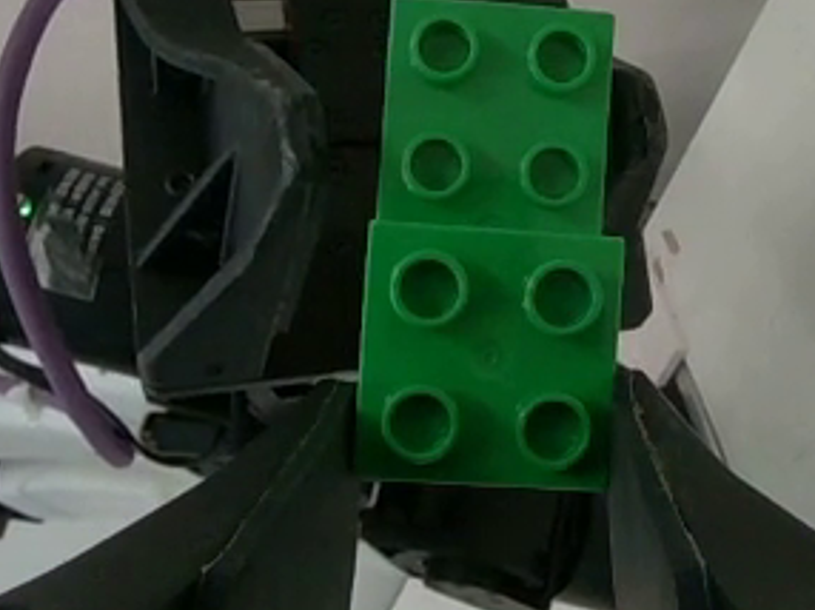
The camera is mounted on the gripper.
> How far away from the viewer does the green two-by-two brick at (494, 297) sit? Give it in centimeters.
14 cm
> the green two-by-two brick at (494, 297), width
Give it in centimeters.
3 cm
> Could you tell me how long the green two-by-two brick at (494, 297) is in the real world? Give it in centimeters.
6 cm
